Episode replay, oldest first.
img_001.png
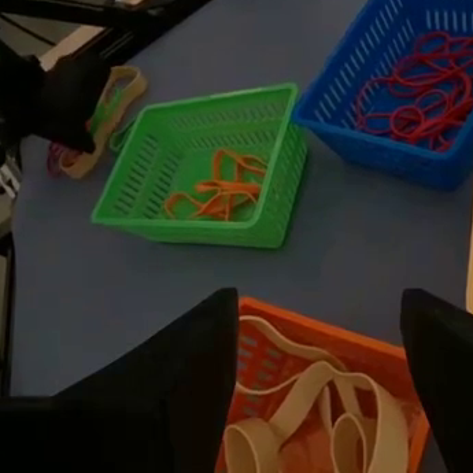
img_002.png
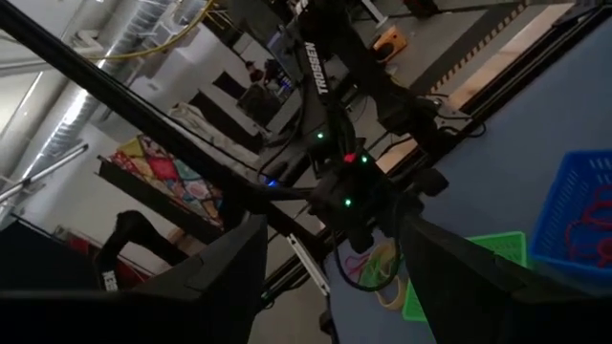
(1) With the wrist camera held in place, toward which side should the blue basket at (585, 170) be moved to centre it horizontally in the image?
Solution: Left
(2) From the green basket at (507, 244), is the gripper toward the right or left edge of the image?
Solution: Left
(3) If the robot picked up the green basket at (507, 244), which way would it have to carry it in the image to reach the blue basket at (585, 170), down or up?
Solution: Up
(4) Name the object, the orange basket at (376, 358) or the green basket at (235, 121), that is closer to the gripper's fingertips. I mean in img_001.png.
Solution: The orange basket
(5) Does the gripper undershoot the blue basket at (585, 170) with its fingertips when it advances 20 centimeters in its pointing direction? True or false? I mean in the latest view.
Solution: True
